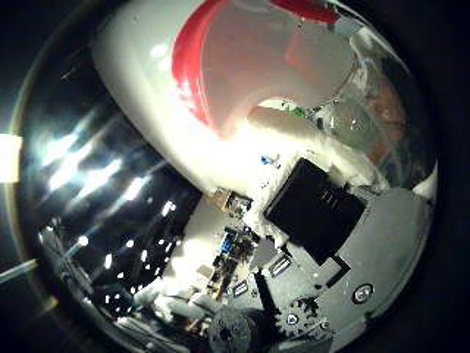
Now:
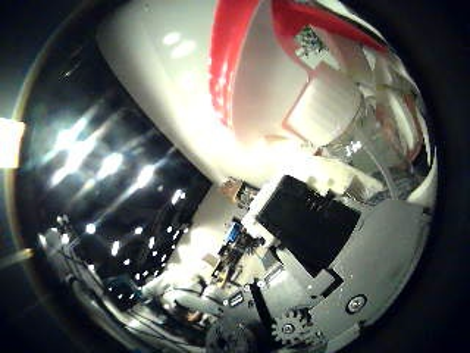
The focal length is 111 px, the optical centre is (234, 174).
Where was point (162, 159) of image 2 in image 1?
[151, 170]
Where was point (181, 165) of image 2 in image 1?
[170, 177]
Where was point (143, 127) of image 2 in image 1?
[131, 139]
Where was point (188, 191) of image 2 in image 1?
[178, 203]
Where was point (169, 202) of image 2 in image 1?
[160, 214]
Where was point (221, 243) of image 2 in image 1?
[214, 254]
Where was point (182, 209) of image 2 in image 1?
[173, 221]
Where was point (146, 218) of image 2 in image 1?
[136, 231]
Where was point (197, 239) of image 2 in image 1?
[190, 250]
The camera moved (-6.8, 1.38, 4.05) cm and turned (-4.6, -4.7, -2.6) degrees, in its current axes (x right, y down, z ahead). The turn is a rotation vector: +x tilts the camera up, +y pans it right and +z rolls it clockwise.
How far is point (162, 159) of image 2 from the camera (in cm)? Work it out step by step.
Same point in image 1: (151, 170)
Lens distortion: too large to triangulate
Estimated depth ≈ 332.4 cm
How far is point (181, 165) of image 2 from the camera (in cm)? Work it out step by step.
Same point in image 1: (170, 177)
Lens distortion: too large to triangulate
Estimated depth ≈ 423.5 cm
